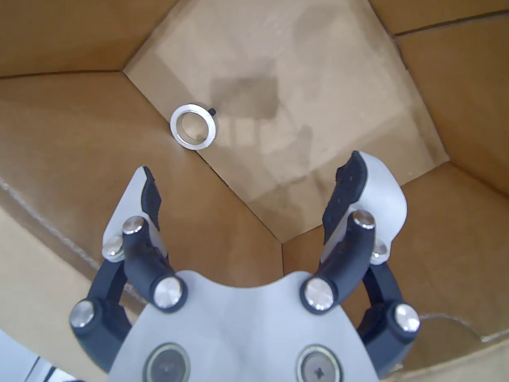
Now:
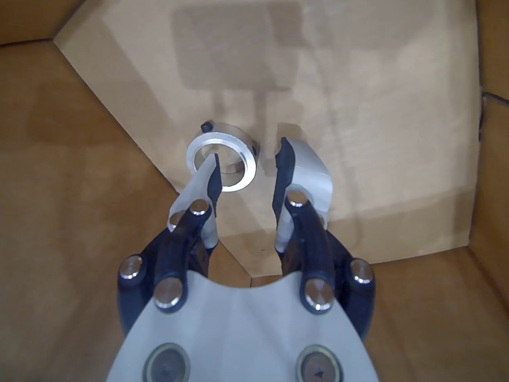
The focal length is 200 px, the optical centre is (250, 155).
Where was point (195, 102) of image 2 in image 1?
[215, 90]
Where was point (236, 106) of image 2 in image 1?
[241, 86]
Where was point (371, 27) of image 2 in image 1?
[305, 19]
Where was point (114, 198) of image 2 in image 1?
[172, 160]
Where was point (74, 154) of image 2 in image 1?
[146, 131]
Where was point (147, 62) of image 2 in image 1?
[184, 72]
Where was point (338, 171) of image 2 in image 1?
[319, 116]
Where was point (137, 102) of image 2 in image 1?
[178, 99]
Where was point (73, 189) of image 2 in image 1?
[149, 149]
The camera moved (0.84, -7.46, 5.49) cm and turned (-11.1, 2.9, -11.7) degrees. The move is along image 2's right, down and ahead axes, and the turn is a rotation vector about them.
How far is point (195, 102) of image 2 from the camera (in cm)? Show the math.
Match in image 1: (215, 90)
Lens distortion: small
Without the rotation = (215, 90) rotated by (11.1, -2.9, 11.7) degrees = (220, 35)
Disparity in y = 35 − 102 = -67 px
Pixels from centre = 35 − 155 = -120 px
Depth = (focal length × move down − pixels from centre × move ahead) / disparity = (200 × (-7.46) − (-120) × 5.49) / (-67) = (-1492 − (-658.8)) / (-67) = -833.2 / (-67) = 12.4 cm
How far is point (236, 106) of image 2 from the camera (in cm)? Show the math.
Match in image 1: (241, 86)
Lens distortion: small
Without the rotation = (241, 86) rotated by (11.1, -2.9, 11.7) degrees = (249, 37)
Disparity in y = 37 − 106 = -69 px
Pixels from centre = 37 − 155 = -118 px
Depth = (focal length × move down − pixels from centre × move ahead) / disparity = (200 × (-7.46) − (-118) × 5.49) / (-69) = (-1492 − (-647.82)) / (-69) = -844.18 / (-69) = 12.2 cm
